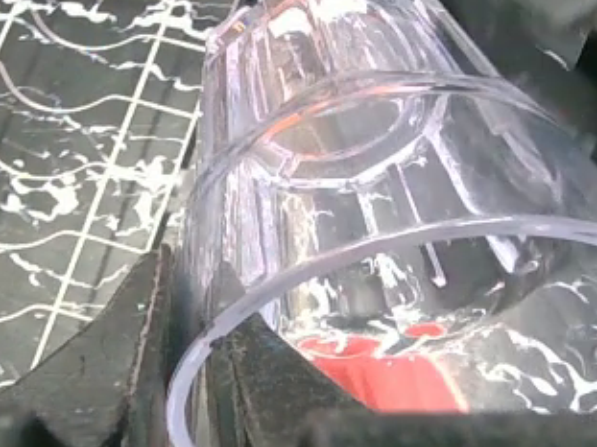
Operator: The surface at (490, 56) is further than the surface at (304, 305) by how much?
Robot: 64 millimetres
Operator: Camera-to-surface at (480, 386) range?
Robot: 162 millimetres
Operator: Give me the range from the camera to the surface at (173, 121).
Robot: 432 millimetres
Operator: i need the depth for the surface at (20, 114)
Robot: 424 millimetres
